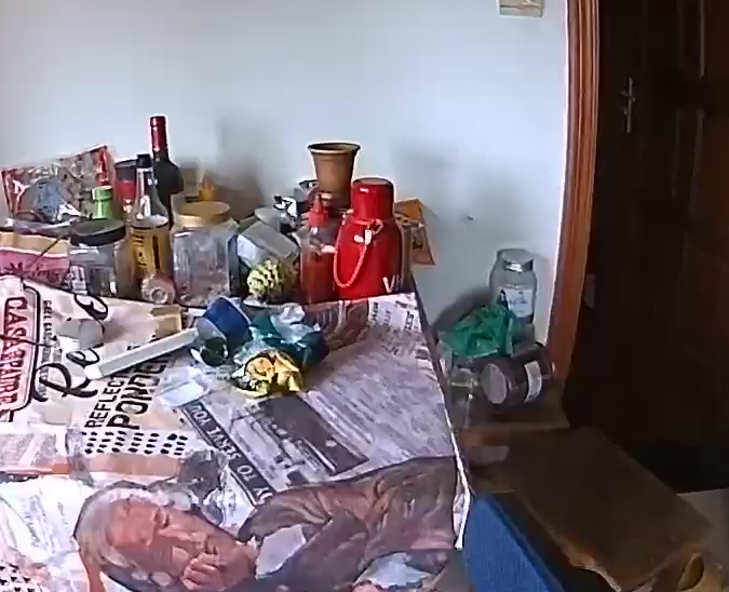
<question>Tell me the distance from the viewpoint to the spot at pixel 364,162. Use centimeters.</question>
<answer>128.9 centimeters.</answer>
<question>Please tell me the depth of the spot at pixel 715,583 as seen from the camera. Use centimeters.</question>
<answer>Looks like 133.0 centimeters.</answer>
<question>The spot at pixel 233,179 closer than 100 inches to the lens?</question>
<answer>yes</answer>
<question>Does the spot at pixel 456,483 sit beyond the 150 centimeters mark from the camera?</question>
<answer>no</answer>
